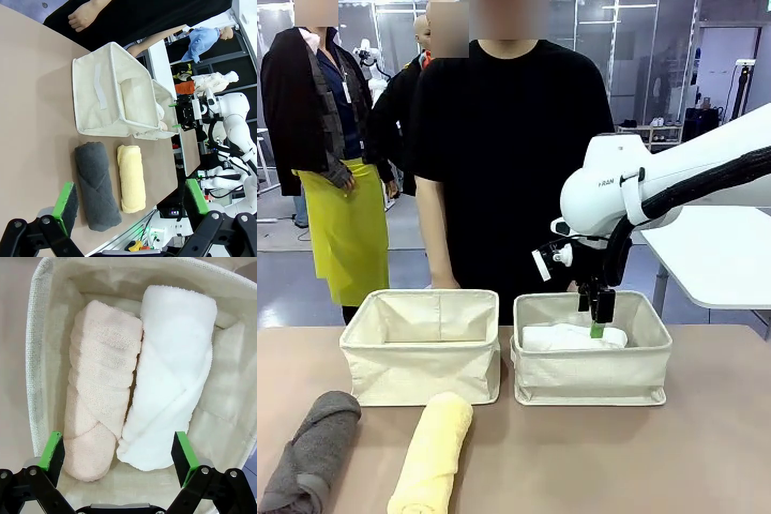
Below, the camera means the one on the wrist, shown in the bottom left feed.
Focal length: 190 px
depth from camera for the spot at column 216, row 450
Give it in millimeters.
236
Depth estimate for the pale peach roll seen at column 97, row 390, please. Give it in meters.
0.196
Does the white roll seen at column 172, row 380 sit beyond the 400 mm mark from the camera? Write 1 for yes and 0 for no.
0
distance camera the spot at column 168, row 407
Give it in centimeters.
19.7
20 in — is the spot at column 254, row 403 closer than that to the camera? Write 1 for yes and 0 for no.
1
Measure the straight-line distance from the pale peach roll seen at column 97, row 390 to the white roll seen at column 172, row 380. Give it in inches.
3.0
